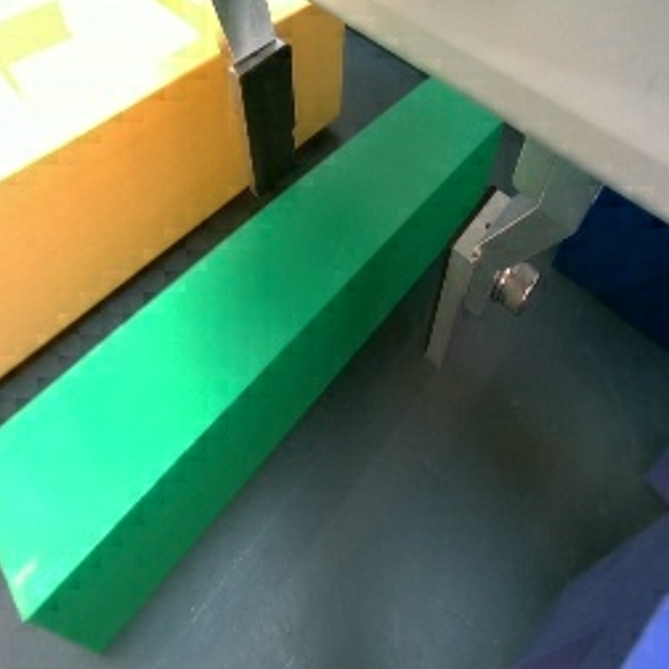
how far away is the surface at (282, 277) from the surface at (553, 519)
A. 104 millimetres B. 156 millimetres
Answer: A
how far away is the surface at (601, 548) from the surface at (118, 473)
A. 141 millimetres B. 668 millimetres C. 237 millimetres D. 398 millimetres
Answer: A
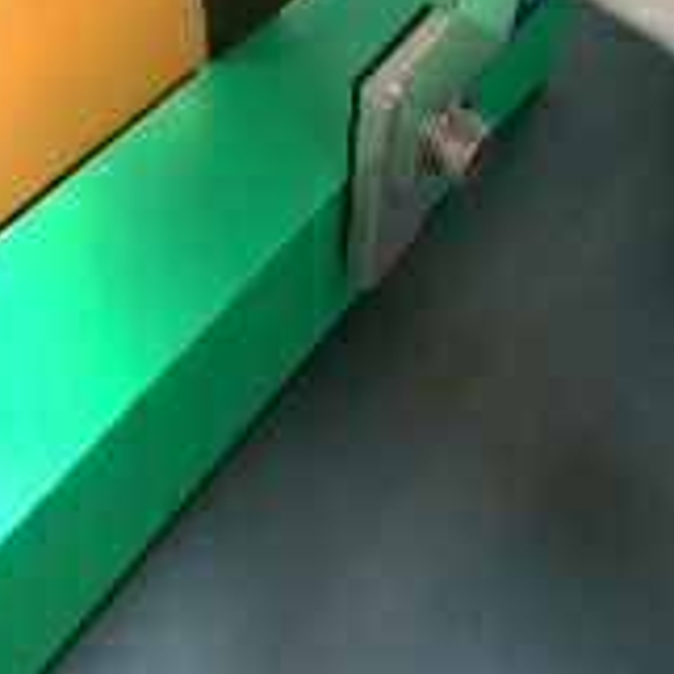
how far away is the surface at (169, 270) from the surface at (655, 18)
A. 85 millimetres B. 134 millimetres
Answer: A
how far away is the surface at (483, 249) from the surface at (257, 324)
A. 39 millimetres B. 12 millimetres C. 22 millimetres D. 71 millimetres
Answer: D
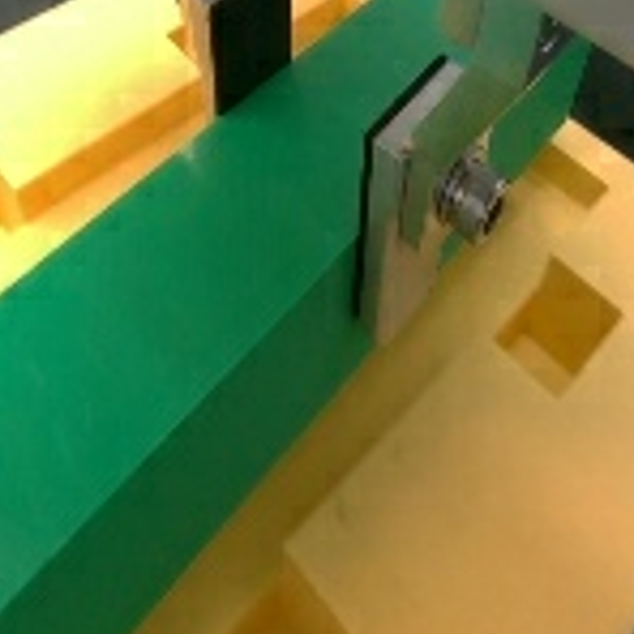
how far away is the surface at (229, 96) from the surface at (563, 203)
A. 72 millimetres B. 124 millimetres
Answer: B
how far away is the surface at (409, 327) from the surface at (619, 503)
A. 61 millimetres B. 101 millimetres C. 275 millimetres D. 166 millimetres
Answer: A
